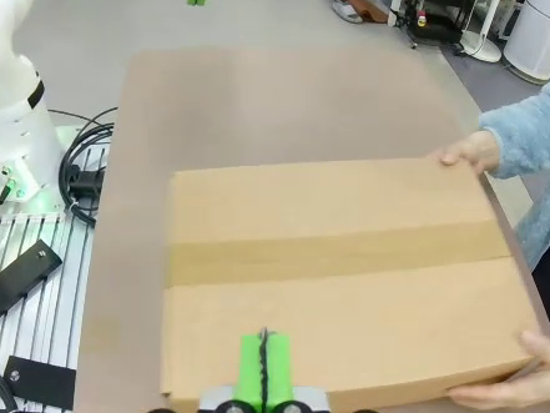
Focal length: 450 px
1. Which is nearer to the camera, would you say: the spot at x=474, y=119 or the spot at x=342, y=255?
The spot at x=342, y=255.
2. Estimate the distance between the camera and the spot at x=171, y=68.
786 mm.
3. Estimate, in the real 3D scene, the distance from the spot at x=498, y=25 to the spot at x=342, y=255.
3347 mm.
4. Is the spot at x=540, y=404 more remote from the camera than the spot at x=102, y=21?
No.
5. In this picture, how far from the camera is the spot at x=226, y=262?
405 mm.
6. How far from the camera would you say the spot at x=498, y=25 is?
2937 mm.
